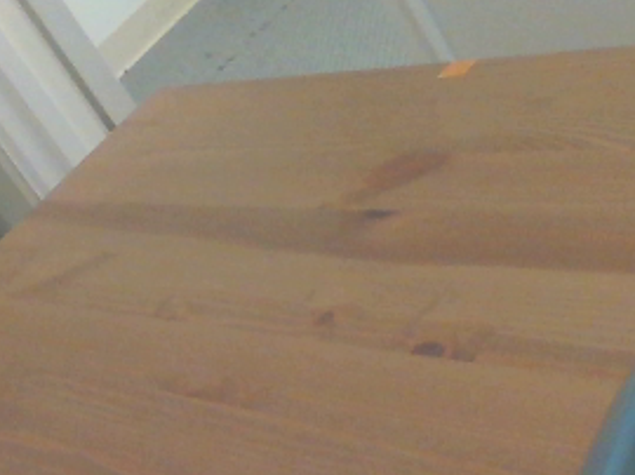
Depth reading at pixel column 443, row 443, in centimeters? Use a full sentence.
The distance between the camera and pixel column 443, row 443 comes out to 56cm.
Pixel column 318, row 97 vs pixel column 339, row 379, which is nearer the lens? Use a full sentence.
Looking at pixel column 318, row 97 and pixel column 339, row 379, the camera sits closer to pixel column 339, row 379.
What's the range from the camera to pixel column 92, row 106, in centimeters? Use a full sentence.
In camera coordinates, pixel column 92, row 106 has a depth of 218cm.
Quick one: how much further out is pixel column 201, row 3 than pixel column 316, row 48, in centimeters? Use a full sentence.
Relative to the camera, pixel column 201, row 3 is deeper than pixel column 316, row 48 by 73cm.
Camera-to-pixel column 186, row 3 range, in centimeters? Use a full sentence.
Seen from the camera, pixel column 186, row 3 lies at a depth of 385cm.
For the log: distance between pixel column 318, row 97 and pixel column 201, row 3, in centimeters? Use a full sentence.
The real-world distance between pixel column 318, row 97 and pixel column 201, row 3 is approximately 301cm.
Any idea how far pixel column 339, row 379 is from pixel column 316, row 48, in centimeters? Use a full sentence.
The segment joining pixel column 339, row 379 and pixel column 316, row 48 has a length of 252cm.
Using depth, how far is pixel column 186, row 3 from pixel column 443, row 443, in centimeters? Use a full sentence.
Measured point to point, pixel column 186, row 3 and pixel column 443, row 443 are 339cm apart.
